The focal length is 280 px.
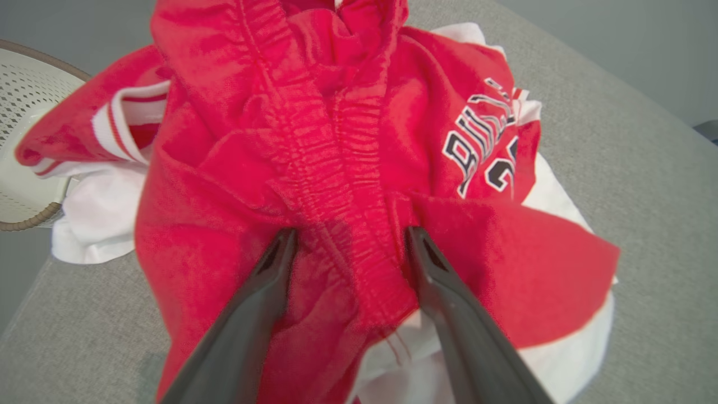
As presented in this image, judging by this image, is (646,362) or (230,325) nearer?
(230,325)

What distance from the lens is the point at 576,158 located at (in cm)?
20.2

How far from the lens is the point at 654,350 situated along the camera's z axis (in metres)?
0.17

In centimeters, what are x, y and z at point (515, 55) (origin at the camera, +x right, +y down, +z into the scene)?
(13.0, -11.4, 22.4)

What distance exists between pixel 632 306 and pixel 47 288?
1.155 ft

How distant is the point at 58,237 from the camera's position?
138 mm

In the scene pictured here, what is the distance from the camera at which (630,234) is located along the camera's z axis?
0.19 m

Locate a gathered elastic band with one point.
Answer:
[331, 169]

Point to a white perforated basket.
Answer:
(23, 101)

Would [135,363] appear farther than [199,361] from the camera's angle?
Yes

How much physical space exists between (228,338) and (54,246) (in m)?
0.15

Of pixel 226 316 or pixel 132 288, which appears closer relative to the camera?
pixel 226 316

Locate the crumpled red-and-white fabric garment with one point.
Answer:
[313,140]

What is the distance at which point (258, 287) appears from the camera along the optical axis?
7.5 cm

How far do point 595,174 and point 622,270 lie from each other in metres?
0.07

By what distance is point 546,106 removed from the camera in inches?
8.34

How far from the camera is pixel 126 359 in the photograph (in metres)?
0.14

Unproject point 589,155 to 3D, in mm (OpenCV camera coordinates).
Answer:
(177, -30, 206)

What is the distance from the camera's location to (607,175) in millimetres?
204

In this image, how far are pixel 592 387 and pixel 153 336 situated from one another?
0.25 meters
